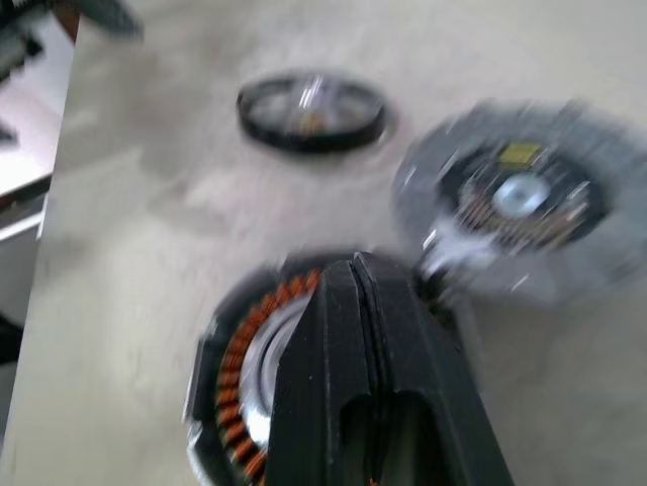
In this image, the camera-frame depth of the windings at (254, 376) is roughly 0.136 m.
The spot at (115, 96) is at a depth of 0.350 m.
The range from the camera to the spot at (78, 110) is 0.351 m.
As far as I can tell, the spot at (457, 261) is 0.136 m from the camera.
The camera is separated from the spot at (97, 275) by 0.218 m.
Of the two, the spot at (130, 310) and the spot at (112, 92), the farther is the spot at (112, 92).
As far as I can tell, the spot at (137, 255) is 0.220 m from the camera.
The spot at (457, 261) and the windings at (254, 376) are 0.080 m apart.
